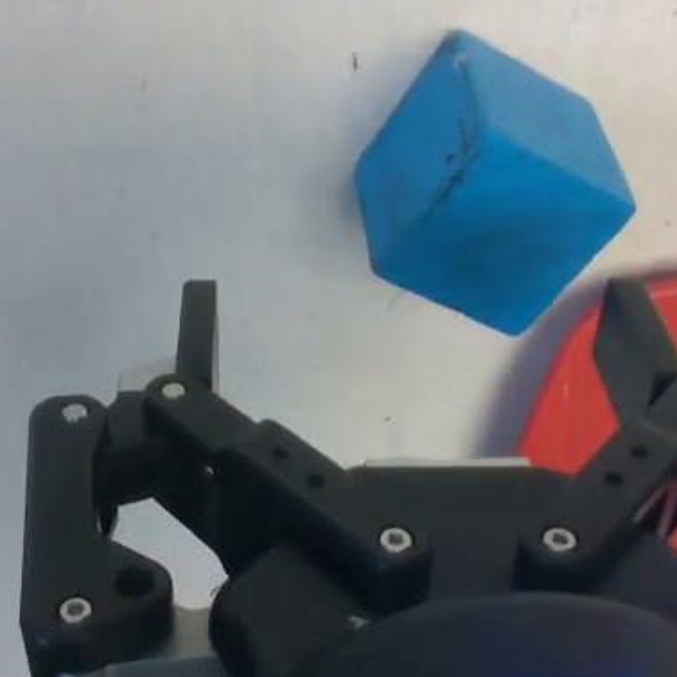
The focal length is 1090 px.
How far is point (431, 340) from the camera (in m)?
0.372
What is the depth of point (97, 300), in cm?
35.5
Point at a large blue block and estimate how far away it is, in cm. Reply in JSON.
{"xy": [492, 187], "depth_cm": 26.4}
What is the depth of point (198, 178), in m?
0.322
